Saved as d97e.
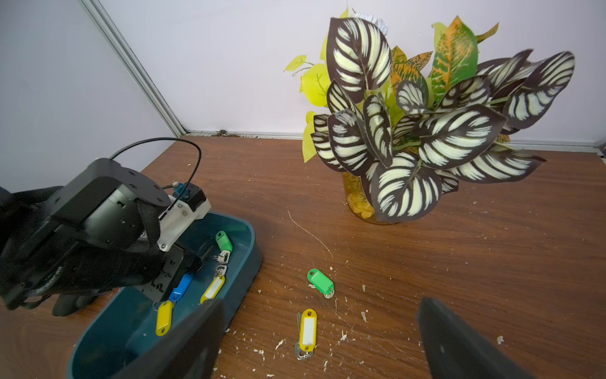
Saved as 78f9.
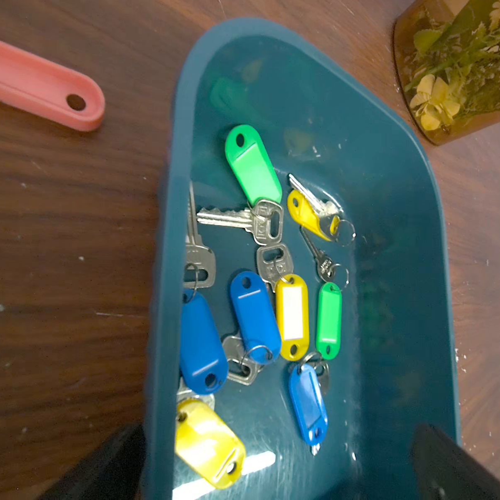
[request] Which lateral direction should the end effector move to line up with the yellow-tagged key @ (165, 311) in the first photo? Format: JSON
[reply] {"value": "left"}
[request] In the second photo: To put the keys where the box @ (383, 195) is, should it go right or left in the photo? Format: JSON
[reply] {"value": "right"}
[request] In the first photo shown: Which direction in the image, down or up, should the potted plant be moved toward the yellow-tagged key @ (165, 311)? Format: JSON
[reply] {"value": "down"}
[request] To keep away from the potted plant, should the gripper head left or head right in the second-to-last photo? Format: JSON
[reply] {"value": "left"}
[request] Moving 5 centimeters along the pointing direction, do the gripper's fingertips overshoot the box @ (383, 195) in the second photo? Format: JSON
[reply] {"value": false}
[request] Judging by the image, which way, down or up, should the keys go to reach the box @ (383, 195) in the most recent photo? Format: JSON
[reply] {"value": "up"}
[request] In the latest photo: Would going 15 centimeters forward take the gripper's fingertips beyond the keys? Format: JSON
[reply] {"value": true}
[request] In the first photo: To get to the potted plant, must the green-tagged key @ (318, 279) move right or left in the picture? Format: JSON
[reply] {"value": "right"}
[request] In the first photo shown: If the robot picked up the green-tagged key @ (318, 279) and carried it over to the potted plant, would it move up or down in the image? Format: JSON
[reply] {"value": "up"}
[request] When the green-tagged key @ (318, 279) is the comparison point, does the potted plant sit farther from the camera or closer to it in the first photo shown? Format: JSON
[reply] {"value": "closer"}
